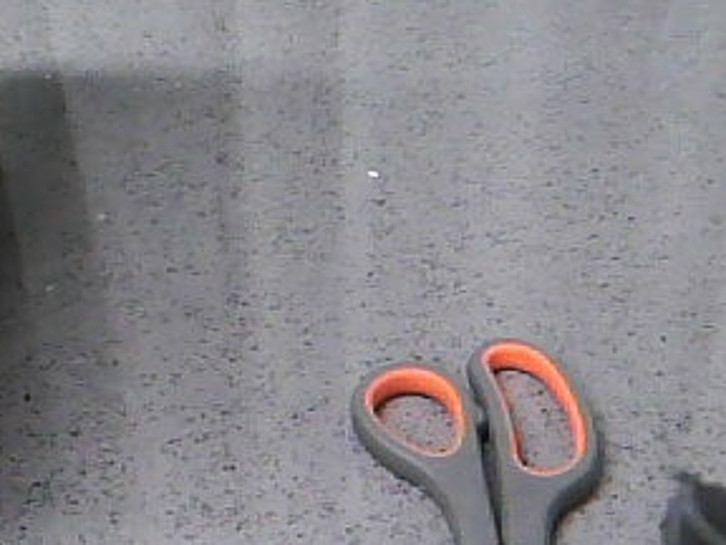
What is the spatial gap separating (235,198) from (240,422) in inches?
5.44

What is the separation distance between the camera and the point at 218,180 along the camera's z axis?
531 mm

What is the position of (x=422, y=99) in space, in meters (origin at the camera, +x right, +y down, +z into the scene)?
(0.028, -0.083, 0.590)

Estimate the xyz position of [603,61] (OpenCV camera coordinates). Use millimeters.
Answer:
(120, -105, 620)

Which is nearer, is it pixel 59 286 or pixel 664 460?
pixel 664 460

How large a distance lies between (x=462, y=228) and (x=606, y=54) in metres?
0.18

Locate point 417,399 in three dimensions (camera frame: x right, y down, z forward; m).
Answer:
(0.018, 0.043, 0.418)

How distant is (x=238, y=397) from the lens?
42.0 centimetres

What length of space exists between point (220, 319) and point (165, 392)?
0.141ft

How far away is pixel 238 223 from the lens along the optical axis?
504 millimetres

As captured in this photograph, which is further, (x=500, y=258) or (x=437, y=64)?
(x=437, y=64)

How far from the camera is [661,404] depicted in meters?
0.42

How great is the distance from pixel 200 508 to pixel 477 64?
1.037 feet

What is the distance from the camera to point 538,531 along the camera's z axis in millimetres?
363

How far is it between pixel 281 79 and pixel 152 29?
92mm

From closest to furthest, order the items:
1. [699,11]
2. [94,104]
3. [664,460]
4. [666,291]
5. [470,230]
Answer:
[664,460] < [666,291] < [470,230] < [94,104] < [699,11]

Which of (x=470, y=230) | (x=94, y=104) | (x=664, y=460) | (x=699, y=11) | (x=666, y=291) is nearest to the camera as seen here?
(x=664, y=460)

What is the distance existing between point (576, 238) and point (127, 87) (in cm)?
23.9

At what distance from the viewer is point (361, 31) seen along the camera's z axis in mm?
651

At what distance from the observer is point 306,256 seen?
0.49 metres

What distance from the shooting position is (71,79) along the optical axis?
0.60 meters

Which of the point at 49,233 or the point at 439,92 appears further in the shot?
the point at 439,92

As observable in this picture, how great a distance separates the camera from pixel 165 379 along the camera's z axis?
0.43m
